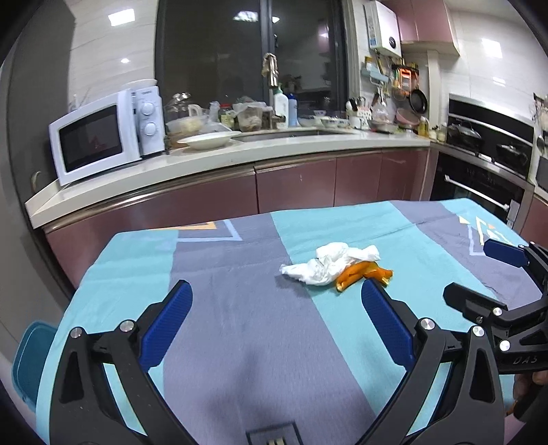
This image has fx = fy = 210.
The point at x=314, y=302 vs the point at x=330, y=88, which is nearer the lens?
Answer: The nearer one is the point at x=314, y=302.
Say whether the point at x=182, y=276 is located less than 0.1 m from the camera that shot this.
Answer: no
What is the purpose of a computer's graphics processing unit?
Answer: It rapidly performs the calculations needed to render images and handle other highly parallel tasks.
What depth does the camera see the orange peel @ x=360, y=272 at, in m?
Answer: Maybe 0.238 m.
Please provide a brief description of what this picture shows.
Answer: The picture shows a kitchen seen from above a table with a striped blue and grey covering, on which small white and orange items lie, with black gripper parts in the foreground and a counter with appliances behind.
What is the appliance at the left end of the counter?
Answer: A white microwave oven
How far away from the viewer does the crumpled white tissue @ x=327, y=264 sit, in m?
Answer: Close to 0.238 m.
